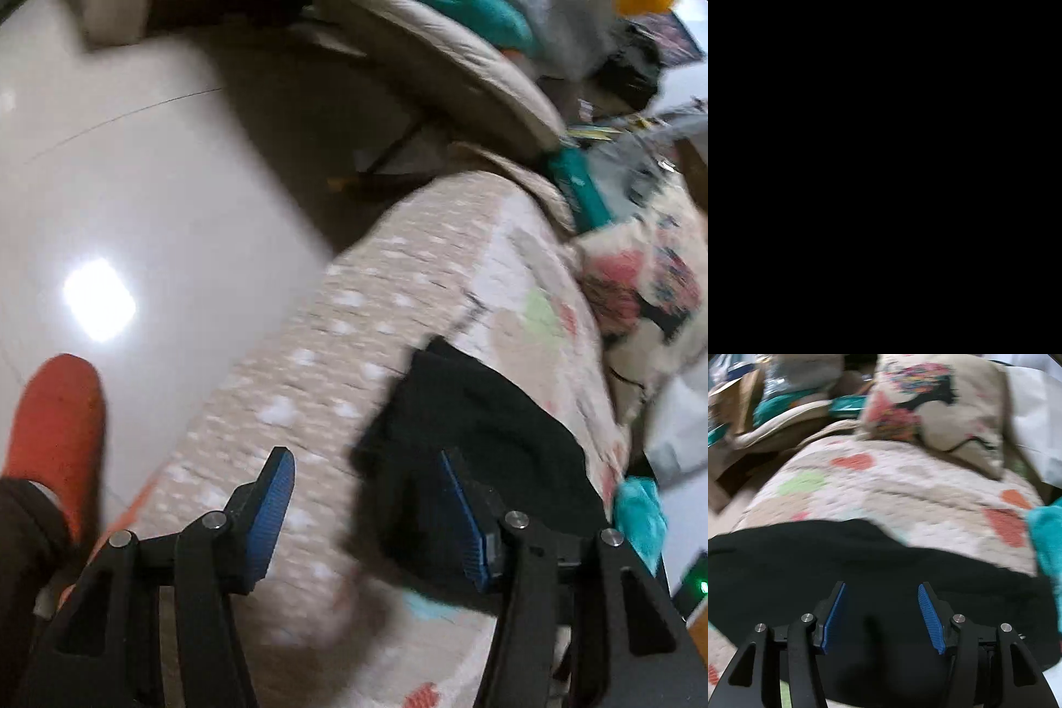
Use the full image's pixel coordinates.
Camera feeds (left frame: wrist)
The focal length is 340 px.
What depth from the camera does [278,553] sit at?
0.408 ft

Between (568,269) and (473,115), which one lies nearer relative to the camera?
(473,115)

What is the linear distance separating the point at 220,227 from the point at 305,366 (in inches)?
16.43

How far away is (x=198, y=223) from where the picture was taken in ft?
1.520

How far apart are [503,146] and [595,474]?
20.56 inches

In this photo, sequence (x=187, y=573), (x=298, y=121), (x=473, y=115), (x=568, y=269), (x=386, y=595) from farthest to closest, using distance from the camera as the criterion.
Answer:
(x=298, y=121)
(x=568, y=269)
(x=473, y=115)
(x=386, y=595)
(x=187, y=573)

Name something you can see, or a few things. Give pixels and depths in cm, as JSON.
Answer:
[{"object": "patterned quilt", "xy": [410, 284], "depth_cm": 23.4}]

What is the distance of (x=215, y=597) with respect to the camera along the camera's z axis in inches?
1.85

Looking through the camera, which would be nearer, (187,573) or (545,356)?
(187,573)

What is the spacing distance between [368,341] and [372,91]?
1.077 m

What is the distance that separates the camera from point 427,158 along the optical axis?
58.6 cm

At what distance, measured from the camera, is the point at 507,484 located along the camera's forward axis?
155 millimetres

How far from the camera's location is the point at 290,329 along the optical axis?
19.8 cm

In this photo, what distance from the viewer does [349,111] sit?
30.40 inches

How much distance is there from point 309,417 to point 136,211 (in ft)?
1.507

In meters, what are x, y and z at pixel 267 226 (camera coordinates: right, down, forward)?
(-0.153, -0.223, 0.542)

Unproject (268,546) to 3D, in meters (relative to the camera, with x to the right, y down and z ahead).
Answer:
(-0.025, 0.054, 0.082)

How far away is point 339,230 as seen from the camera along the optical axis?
64.6 centimetres
